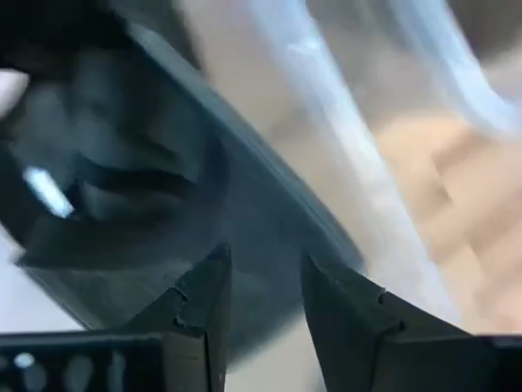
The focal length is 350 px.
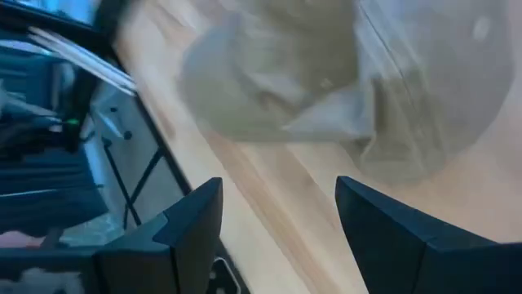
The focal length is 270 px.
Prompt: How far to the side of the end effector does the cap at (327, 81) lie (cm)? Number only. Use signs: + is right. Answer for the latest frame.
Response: 4.8

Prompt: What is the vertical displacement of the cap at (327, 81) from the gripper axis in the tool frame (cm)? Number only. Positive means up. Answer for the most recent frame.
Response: 2.8

